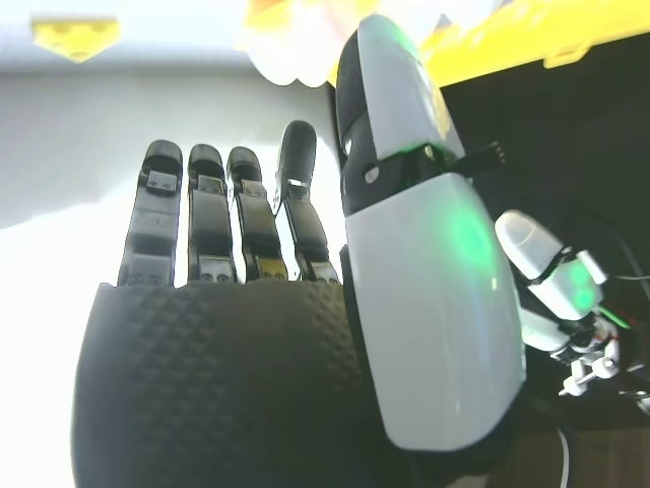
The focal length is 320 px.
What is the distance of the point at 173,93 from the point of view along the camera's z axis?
14.26 inches

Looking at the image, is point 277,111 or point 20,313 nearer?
point 20,313

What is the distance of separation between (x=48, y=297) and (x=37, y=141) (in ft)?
0.468

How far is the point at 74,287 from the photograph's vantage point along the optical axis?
29.9 cm

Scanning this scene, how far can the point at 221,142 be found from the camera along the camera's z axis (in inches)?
15.82

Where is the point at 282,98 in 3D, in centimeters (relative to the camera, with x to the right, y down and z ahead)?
(-6.4, -22.0, 45.2)

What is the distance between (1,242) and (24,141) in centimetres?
9.2

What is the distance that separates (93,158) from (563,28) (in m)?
0.429

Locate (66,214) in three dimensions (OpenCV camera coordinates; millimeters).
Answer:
(-248, -37, 296)

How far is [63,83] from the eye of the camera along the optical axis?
0.292 m

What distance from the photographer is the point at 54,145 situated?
0.949 feet

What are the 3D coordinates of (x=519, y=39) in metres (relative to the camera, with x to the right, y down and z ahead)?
(0.156, -0.175, 0.252)

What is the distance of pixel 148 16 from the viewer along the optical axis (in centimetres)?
22.5

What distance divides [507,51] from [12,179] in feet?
1.457

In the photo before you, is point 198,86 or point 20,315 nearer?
point 20,315

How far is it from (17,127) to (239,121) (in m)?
0.223

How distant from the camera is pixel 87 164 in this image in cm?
30.8

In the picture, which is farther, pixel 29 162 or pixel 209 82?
pixel 209 82

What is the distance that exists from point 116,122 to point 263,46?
197mm

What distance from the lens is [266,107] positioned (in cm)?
43.7

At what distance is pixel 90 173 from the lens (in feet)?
1.016
